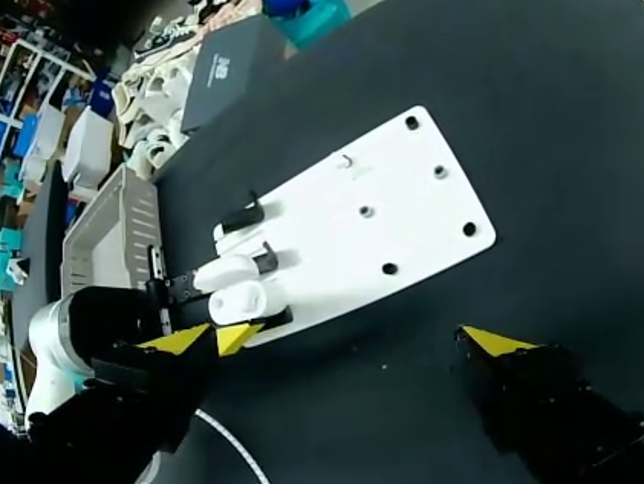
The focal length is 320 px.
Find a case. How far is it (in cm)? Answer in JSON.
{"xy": [233, 288], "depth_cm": 19.5}
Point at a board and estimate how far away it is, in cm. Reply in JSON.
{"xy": [378, 209], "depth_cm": 31.0}
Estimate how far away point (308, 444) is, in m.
0.291
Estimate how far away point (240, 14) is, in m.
0.861
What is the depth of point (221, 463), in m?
0.333
